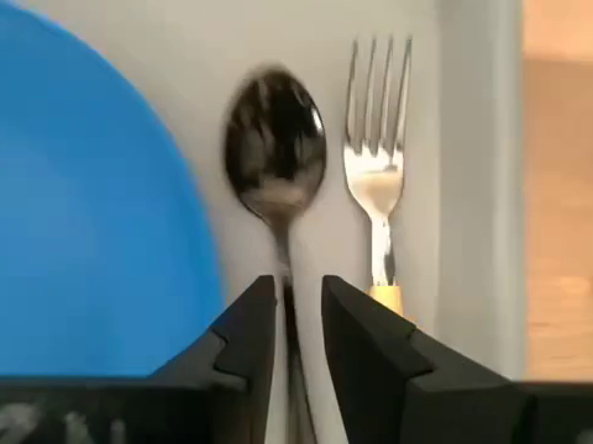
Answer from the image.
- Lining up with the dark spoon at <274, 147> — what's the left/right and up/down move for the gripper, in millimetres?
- 6 millimetres left / 28 millimetres up.
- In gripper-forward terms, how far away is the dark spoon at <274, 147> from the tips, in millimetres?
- 59 millimetres.
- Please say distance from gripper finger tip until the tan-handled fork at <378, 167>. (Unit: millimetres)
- 82 millimetres.
